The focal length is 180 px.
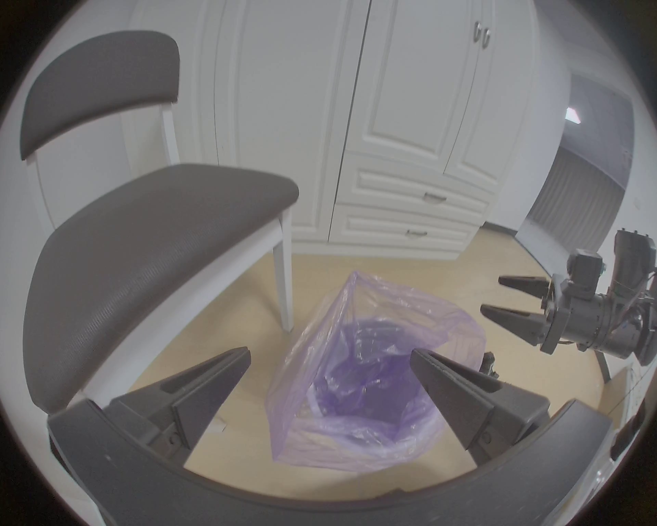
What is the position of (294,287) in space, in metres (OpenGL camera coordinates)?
(-0.123, -0.087, -0.651)

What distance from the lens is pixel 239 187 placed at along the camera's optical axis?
0.200m

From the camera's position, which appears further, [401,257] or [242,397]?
[401,257]

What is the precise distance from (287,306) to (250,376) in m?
0.227

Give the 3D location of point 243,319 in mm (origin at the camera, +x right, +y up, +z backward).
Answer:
(-270, -178, -520)

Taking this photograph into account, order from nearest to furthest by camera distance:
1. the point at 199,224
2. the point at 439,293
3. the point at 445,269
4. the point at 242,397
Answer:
the point at 199,224, the point at 242,397, the point at 439,293, the point at 445,269

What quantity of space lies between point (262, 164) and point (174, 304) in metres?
0.516

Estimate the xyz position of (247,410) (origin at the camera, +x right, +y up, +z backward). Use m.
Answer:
(-0.200, -0.363, -0.336)

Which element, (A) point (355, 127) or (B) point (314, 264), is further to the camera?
(B) point (314, 264)

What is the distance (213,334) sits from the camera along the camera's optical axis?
1.522ft

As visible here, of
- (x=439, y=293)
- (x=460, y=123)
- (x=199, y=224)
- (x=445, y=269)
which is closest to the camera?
(x=199, y=224)

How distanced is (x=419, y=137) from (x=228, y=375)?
28.17 inches

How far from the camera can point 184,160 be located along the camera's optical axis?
435mm

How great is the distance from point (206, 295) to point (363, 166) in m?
0.569

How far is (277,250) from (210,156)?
0.454 meters

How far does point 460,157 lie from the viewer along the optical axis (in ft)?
1.688

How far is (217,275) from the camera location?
176 mm

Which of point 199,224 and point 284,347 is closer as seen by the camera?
point 199,224

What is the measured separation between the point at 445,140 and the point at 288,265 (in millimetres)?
671

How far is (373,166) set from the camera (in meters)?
0.536

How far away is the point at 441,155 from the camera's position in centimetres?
51.3

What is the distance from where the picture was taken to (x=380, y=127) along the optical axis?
0.451m

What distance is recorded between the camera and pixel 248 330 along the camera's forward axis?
1.625 feet
